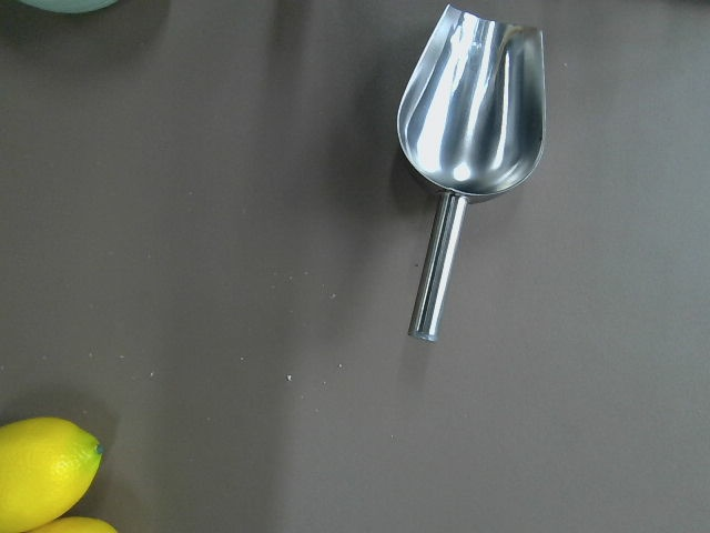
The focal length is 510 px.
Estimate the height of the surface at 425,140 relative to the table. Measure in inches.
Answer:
1.2
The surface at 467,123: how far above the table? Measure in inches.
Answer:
0.8
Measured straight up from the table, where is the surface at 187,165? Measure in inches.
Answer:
0.0
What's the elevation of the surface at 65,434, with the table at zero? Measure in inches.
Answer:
1.4
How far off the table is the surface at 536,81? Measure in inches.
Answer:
1.1
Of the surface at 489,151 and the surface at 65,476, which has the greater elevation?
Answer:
surface at 65,476
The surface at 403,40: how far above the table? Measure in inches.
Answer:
0.0
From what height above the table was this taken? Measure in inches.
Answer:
14.5
